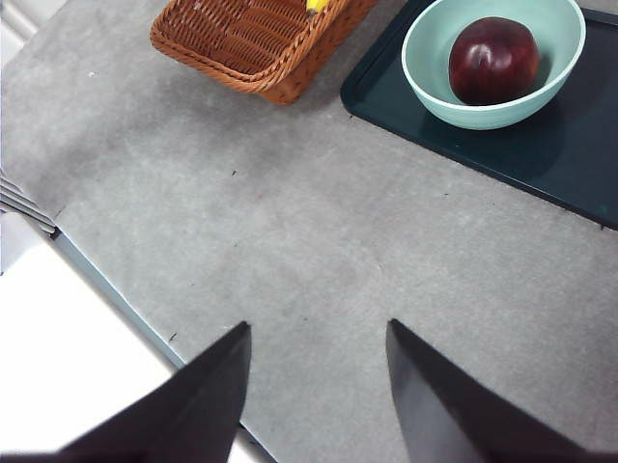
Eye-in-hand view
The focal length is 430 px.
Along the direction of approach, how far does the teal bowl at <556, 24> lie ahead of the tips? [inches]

The teal bowl at <556, 24>: 9.3 inches.

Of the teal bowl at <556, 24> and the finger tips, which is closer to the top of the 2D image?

The teal bowl at <556, 24> is closer to the top edge than the finger tips.

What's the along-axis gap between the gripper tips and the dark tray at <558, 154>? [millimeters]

Something like 210 millimeters.

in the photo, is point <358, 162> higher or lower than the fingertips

Point <358, 162> is higher in the photo.

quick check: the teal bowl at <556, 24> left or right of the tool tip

I'm going with right.

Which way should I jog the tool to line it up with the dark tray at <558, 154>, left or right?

Right!

